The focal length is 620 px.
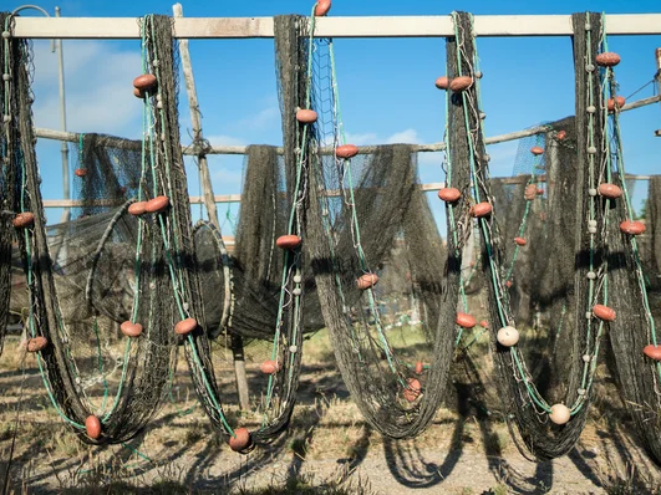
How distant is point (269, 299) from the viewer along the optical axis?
468cm

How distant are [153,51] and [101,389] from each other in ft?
15.5

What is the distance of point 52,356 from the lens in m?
3.18

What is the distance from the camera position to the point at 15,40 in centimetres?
311

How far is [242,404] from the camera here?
219 inches

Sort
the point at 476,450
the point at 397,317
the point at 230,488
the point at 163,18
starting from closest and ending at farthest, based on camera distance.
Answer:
the point at 163,18
the point at 230,488
the point at 476,450
the point at 397,317

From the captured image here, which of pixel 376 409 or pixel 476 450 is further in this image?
pixel 476 450

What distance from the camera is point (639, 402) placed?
3022 millimetres

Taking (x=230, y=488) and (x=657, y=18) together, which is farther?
(x=230, y=488)

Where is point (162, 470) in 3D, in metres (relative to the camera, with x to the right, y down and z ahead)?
(-1.16, 1.55, 4.31)

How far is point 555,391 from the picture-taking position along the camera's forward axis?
4.50 metres

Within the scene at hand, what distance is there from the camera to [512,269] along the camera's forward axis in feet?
18.0

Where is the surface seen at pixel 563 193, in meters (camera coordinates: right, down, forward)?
(1.86, -0.43, 4.96)

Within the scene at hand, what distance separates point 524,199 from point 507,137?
24.7 inches

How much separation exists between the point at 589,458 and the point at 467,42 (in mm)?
3127

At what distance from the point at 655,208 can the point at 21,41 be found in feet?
20.8

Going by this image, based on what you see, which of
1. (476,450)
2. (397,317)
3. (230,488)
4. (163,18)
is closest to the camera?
(163,18)

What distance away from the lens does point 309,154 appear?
120 inches

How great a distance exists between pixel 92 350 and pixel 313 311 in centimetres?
185

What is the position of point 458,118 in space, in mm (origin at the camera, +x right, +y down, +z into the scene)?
(626, -629, 3031)

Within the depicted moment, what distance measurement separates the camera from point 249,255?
15.9 ft

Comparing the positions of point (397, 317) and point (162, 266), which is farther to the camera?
point (397, 317)

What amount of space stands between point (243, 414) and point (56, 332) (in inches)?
104
